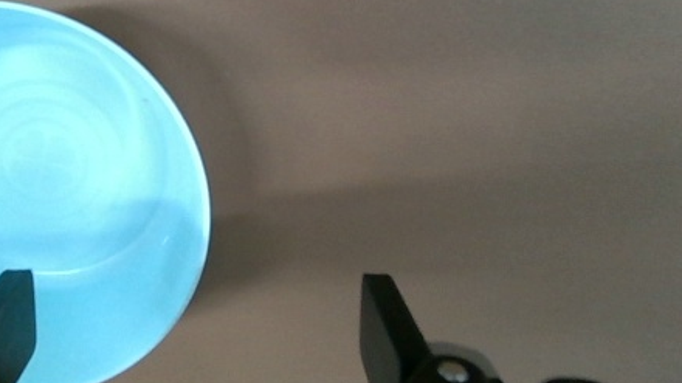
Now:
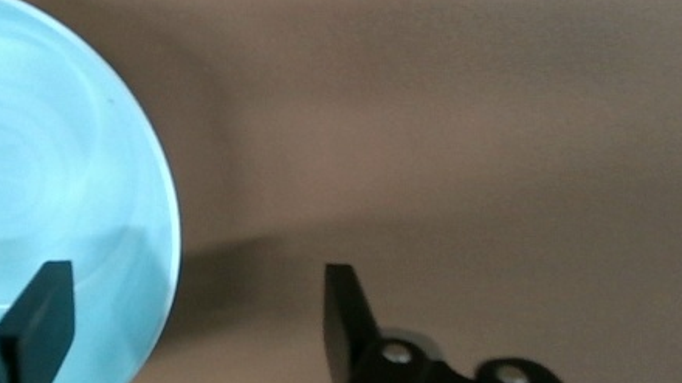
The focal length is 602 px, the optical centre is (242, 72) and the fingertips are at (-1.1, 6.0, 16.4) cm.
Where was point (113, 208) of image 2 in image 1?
[148, 187]
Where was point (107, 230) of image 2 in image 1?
[142, 206]
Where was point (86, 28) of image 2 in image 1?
[122, 35]
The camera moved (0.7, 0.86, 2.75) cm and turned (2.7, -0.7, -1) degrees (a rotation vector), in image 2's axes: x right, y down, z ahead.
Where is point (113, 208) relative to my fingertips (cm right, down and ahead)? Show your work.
Match in image 1: (148, 187)
Lens distortion: small
Corrected for the turn = (148, 187) rotated by (-2.7, 0.7, 1) degrees = (152, 215)
Shift in x = 152 − 113 = 39 px
Pixels from centre = 152 − 242 = -90 px
Depth = (focal length × move right − pixels from centre × move ahead) / shift = (602 × 0.7 − (-90) × 2.75) / 39 = (421.4 − (-247.5)) / 39 = 668.9 / 39 = 17.2 cm
Right of the camera = (x − centre x) × depth / focal length = (113 − 242) × 17.2 / 602 = -3.7 cm
Down from the camera = (y − centre y) × depth / focal length = (208 − 72) × 17.2 / 602 = 3.9 cm
Offset = (right, down, depth) − fingertips = (-3.7, 3.9, 17.2) − (-1.1, 6.0, 16.4) = (-2.6, -2.1, 0.8) cm
Between the fingers? no
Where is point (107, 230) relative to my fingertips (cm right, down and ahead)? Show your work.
Match in image 1: (142, 206)
Lens distortion: small
Corrected for the turn = (142, 206) rotated by (-2.7, 0.7, 1) degrees = (146, 234)
Shift in x = 146 − 107 = 39 px
Pixels from centre = 146 − 242 = -96 px
Depth = (focal length × move right − pixels from centre × move ahead) / shift = (602 × 0.7 − (-96) × 2.75) / 39 = (421.4 − (-264)) / 39 = 685.4 / 39 = 17.6 cm
Right of the camera = (x − centre x) × depth / focal length = (107 − 242) × 17.6 / 602 = -3.9 cm
Down from the camera = (y − centre y) × depth / focal length = (230 − 72) × 17.6 / 602 = 4.6 cm
Offset = (right, down, depth) − fingertips = (-3.9, 4.6, 17.6) − (-1.1, 6.0, 16.4) = (-2.8, -1.4, 1.2) cm
Between the fingers? maybe
